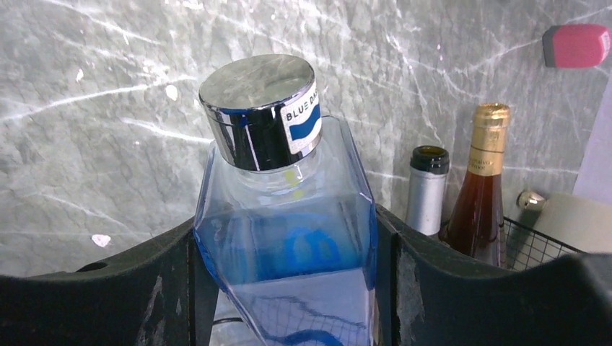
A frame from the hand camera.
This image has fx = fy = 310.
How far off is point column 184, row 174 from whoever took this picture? 0.213 m
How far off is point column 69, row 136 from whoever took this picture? 0.177 m
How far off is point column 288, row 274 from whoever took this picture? 0.104 m
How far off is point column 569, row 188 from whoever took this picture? 0.500 m
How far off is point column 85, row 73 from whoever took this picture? 0.171 m
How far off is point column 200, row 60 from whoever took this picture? 0.195 m
